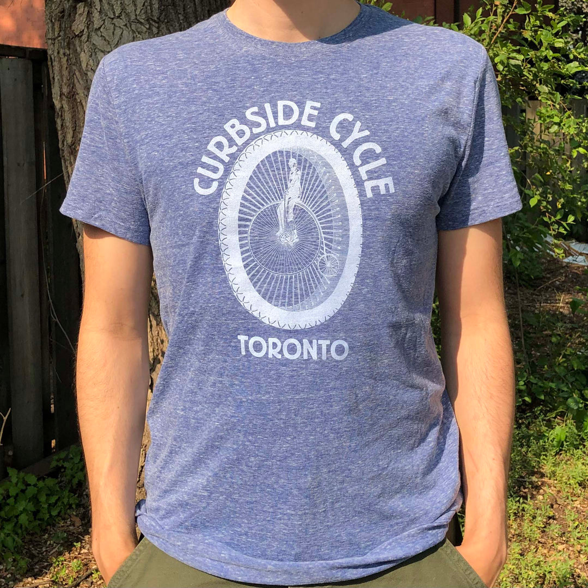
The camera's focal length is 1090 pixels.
the short sleeve seen at (105, 172) / the spot at (381, 35) distance:
0.37 metres
sensor-to-spot at (95, 173) distance:
1.31 metres
the spot at (381, 35) observed depth:
1.30 metres
the spot at (213, 123) depth from viewpoint:
1.25 metres
the short sleeve seen at (105, 172) z distance from camera:
1.30 metres
sensor-to-spot at (446, 139) distance:
1.26 metres
Euclidean the spot at (213, 123)–the spot at (446, 139):
0.27 metres
